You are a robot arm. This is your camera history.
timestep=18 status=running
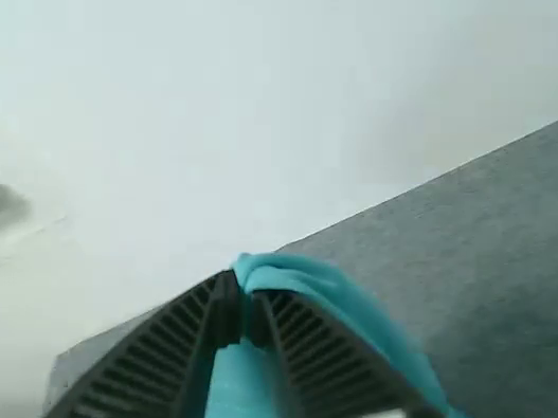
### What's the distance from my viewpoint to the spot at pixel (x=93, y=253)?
0.524 meters

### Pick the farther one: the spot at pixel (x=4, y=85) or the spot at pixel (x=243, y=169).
the spot at pixel (x=243, y=169)

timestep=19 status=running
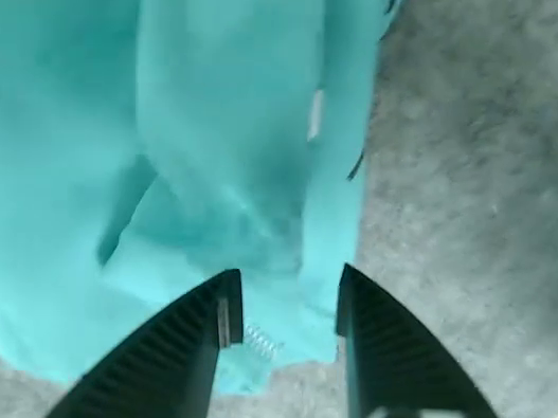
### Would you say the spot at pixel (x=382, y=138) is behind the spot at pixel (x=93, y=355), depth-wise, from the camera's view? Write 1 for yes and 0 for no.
0

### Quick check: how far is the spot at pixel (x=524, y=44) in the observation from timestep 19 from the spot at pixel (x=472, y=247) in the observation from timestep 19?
0.080 meters

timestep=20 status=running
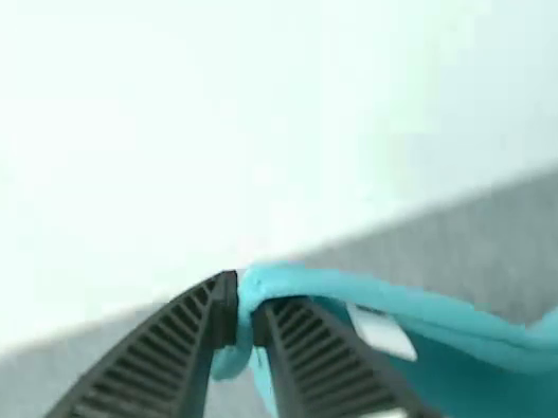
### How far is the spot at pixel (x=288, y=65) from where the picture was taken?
0.361 meters

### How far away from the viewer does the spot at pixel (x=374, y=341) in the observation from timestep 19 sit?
0.100 meters

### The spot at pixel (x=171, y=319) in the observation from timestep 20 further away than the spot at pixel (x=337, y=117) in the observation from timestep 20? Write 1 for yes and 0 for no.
0

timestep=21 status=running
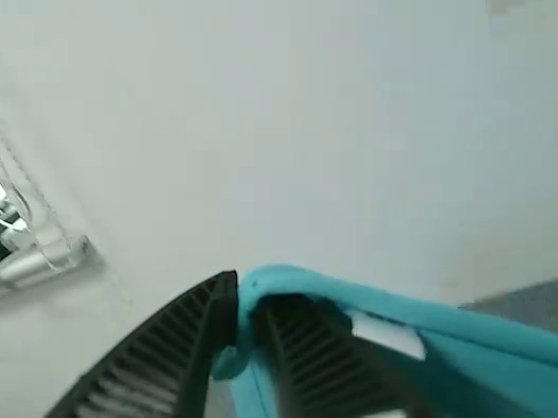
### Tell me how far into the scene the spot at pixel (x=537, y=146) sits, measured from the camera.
0.539 meters

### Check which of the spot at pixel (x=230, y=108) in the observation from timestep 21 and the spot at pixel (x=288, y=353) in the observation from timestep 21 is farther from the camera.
the spot at pixel (x=230, y=108) in the observation from timestep 21

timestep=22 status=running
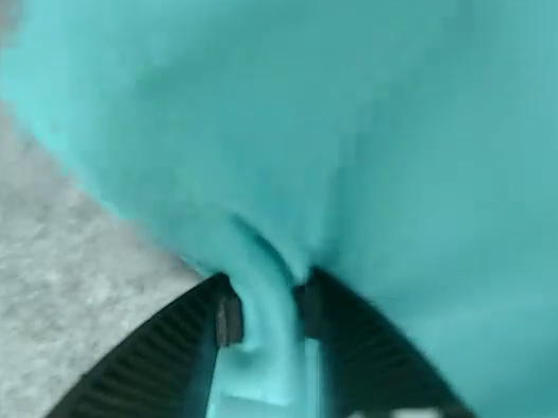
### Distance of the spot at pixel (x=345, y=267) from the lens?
0.142 meters

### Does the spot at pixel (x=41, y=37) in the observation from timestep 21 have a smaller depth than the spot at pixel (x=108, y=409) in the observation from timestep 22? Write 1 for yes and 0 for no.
0

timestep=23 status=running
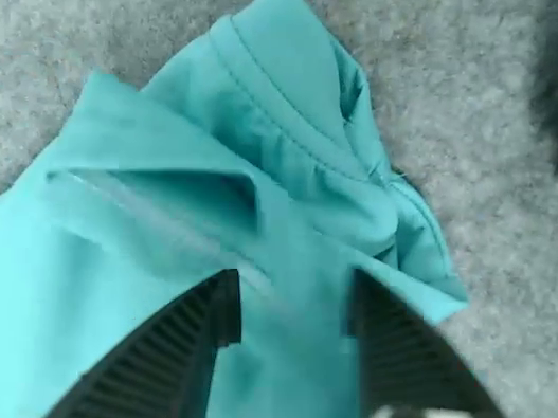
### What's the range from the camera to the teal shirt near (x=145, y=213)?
0.136 meters

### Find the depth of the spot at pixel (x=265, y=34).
0.123 meters

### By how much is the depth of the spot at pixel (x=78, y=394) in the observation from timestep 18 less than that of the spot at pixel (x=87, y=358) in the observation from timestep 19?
0.115 meters

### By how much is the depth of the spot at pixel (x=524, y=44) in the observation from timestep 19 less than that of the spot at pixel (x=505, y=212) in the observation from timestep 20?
0.245 meters

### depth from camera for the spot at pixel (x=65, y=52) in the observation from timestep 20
0.321 meters

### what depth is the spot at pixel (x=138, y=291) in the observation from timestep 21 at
0.567 meters

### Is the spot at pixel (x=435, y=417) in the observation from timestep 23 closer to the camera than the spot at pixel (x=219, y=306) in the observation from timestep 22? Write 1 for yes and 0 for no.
1

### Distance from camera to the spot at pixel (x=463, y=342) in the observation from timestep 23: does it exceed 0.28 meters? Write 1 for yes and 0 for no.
0

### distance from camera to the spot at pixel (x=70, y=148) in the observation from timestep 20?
0.381 meters

